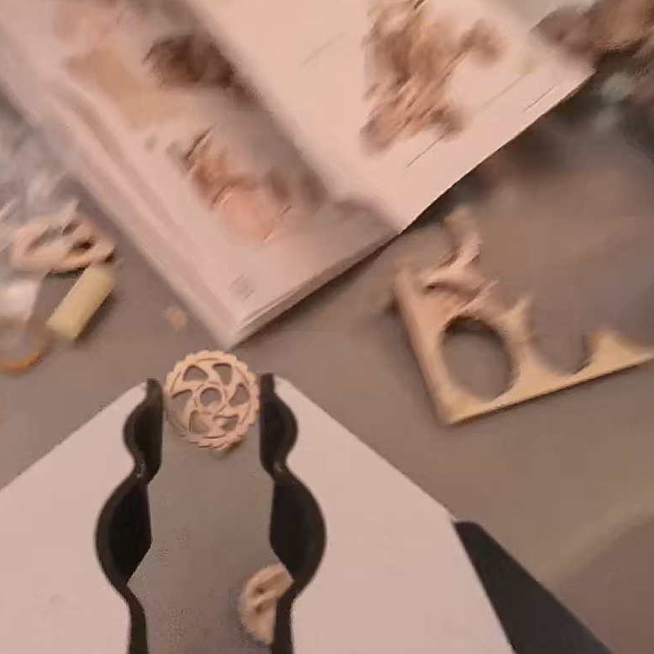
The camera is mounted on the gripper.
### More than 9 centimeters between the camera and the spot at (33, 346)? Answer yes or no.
yes

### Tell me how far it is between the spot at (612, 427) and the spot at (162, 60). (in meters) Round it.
0.21

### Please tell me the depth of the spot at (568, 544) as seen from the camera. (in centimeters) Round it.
23

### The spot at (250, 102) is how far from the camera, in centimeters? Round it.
26

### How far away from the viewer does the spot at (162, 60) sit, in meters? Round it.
0.26

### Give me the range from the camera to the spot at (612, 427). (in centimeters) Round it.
26

